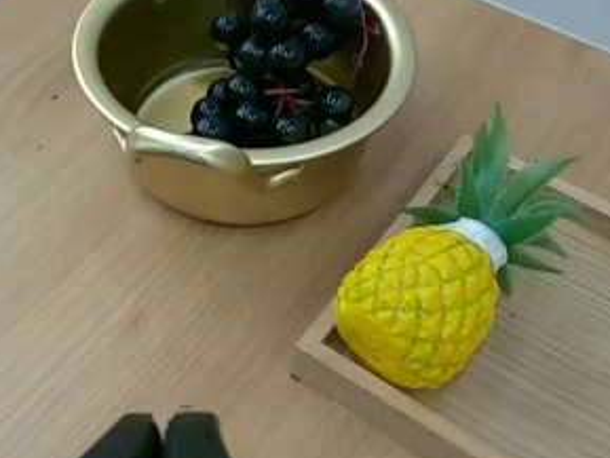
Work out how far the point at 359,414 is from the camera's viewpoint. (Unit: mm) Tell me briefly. The point at 359,414 is at a depth of 351 mm.
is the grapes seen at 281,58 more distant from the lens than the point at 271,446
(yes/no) yes
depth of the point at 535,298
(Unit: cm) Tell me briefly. Seen from the camera, the point at 535,298 lies at a depth of 38.9 cm.
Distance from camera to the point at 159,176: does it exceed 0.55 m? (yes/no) no
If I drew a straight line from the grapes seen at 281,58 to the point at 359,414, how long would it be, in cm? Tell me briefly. The distance from the grapes seen at 281,58 to the point at 359,414 is 17.7 cm.
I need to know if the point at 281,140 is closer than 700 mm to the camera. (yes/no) yes
